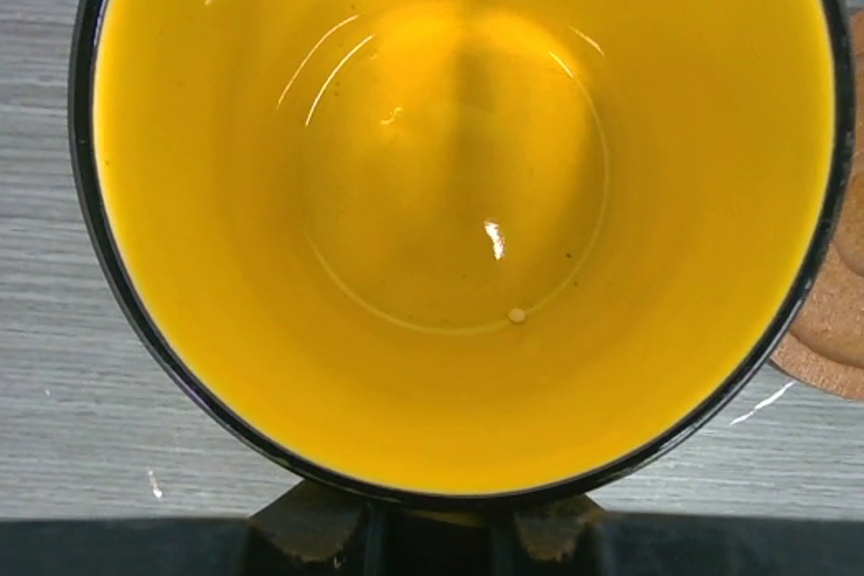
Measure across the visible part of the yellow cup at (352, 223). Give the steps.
Actual size: about 9.1 cm
Edge pixels: (89, 223), (831, 223)
Size in pixels = 831 - 89 = 742 px
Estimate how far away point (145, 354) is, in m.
0.185
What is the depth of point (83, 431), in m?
0.189
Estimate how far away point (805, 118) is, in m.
0.081
